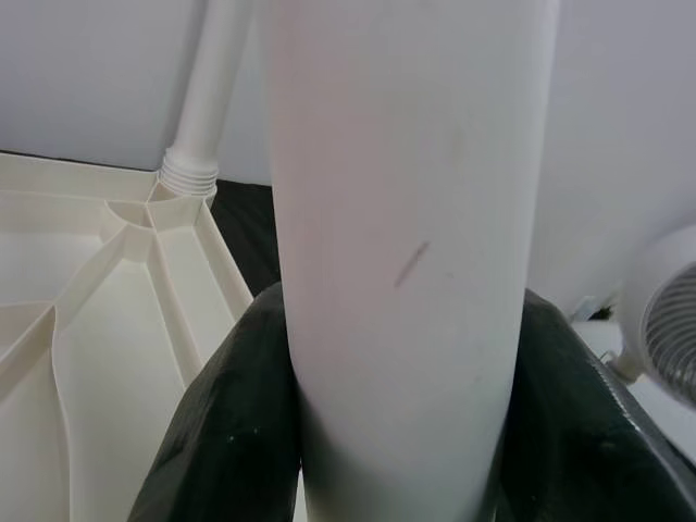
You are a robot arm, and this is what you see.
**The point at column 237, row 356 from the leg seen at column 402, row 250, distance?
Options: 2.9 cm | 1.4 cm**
2.9 cm

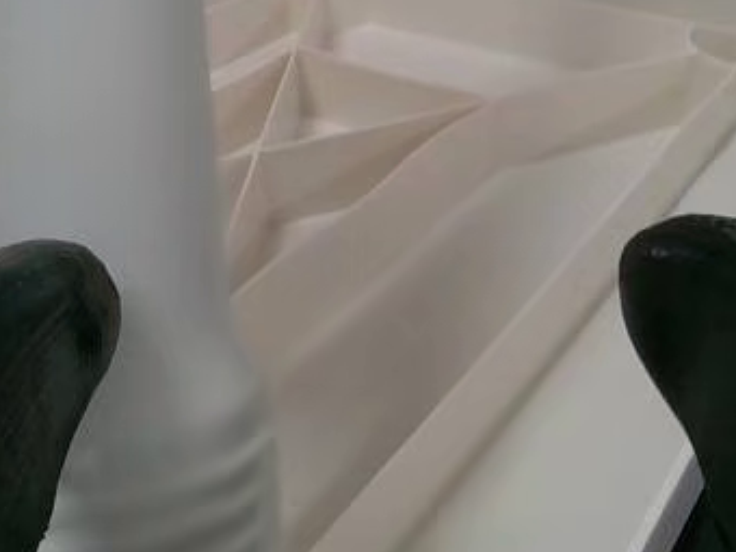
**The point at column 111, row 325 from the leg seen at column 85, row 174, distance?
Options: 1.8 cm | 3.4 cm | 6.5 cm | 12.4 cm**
1.8 cm

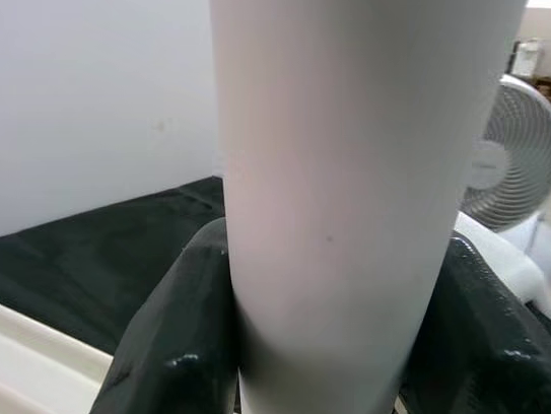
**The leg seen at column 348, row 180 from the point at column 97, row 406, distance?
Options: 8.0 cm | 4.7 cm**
4.7 cm

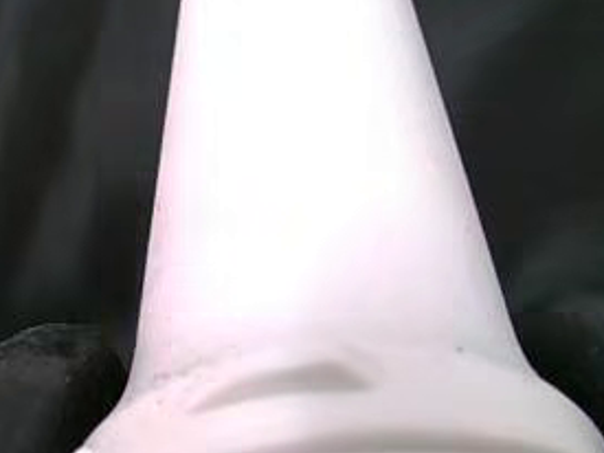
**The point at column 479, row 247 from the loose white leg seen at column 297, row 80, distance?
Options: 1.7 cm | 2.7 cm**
2.7 cm

